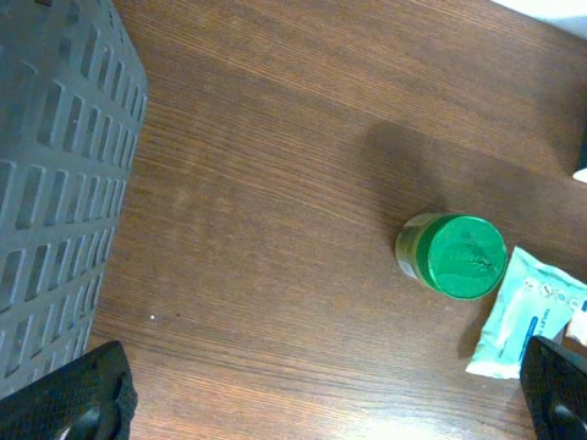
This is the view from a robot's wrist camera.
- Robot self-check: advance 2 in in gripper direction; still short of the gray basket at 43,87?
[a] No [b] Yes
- [b]
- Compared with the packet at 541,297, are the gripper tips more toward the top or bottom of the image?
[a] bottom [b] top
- [a]
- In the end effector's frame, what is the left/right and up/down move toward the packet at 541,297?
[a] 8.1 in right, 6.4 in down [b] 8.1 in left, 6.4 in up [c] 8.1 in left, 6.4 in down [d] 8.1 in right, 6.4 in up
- [a]
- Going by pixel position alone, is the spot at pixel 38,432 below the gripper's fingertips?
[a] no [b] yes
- [b]
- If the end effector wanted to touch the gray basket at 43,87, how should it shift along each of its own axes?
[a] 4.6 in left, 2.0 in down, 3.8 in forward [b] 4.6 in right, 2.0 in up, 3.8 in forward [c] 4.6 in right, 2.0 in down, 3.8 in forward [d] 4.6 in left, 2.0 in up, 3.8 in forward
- [d]
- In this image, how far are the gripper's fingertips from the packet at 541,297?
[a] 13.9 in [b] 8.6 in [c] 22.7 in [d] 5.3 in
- [a]
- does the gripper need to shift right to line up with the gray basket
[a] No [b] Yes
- [a]
